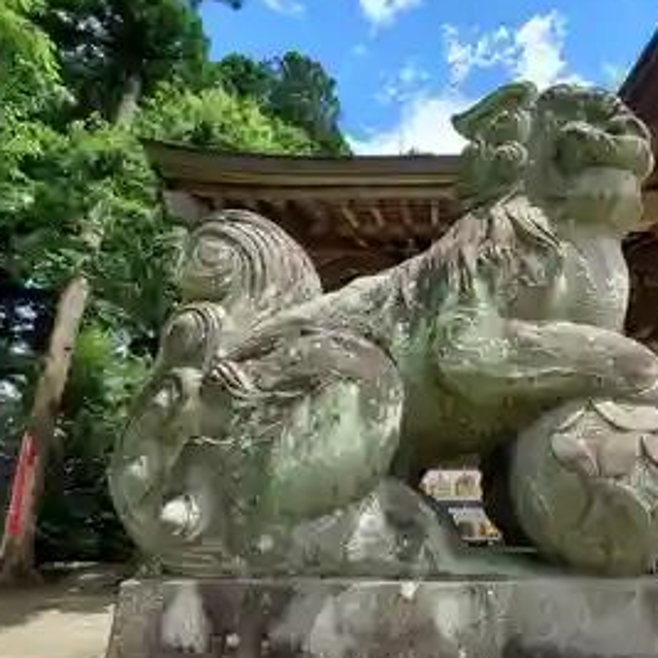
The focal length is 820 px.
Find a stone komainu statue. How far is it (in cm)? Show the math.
Position in the image: (422, 375)
Edge pixels: (121, 508), (624, 287)
Apparent size = √((624 - 121)² + (508 - 287)²) = 549 px
Real size ≈ 82.5 cm
Depth = focal length × real size / apparent size = 820 × 82.5 / 549 = 123.2 cm
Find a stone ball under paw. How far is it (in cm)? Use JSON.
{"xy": [602, 486], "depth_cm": 113.3}
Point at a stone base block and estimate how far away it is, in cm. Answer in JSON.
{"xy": [393, 632], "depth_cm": 113.3}
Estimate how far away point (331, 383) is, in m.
1.202
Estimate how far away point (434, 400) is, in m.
1.297
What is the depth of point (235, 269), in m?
1.335
